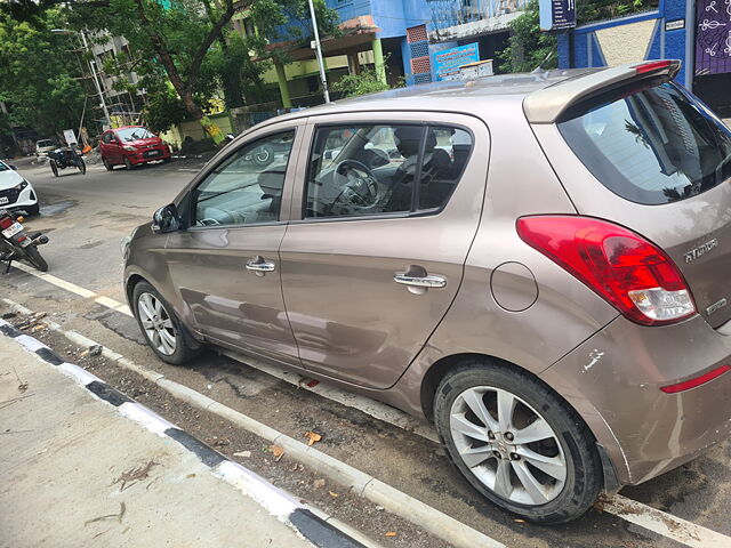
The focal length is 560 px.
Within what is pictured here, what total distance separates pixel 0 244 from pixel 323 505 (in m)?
7.31

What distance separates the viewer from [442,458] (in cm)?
290

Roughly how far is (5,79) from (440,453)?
43709 millimetres

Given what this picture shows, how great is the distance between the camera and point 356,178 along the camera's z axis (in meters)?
2.78

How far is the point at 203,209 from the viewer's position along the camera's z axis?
359cm

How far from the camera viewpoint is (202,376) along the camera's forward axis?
4168mm

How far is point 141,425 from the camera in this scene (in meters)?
3.34

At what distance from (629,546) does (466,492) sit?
71cm

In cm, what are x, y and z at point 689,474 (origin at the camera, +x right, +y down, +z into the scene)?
(148, 92, 257)

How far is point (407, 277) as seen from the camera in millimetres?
2340

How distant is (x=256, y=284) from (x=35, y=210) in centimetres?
1262

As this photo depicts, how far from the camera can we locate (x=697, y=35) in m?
11.6

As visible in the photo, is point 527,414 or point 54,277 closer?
point 527,414

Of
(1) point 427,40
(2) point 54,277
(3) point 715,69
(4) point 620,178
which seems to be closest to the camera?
(4) point 620,178

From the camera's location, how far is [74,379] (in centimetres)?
406

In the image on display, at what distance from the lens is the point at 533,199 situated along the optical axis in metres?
2.05

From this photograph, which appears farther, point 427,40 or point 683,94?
point 427,40

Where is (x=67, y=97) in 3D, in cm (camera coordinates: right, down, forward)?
(-2097, -1244, 3962)

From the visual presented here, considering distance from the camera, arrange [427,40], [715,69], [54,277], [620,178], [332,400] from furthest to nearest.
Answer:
[427,40], [715,69], [54,277], [332,400], [620,178]

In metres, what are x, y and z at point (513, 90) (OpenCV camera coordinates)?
(0.62, -0.77, 2.35)

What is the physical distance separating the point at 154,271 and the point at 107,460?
138 centimetres

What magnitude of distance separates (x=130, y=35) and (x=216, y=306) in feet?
62.2

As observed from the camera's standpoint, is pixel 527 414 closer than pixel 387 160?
Yes
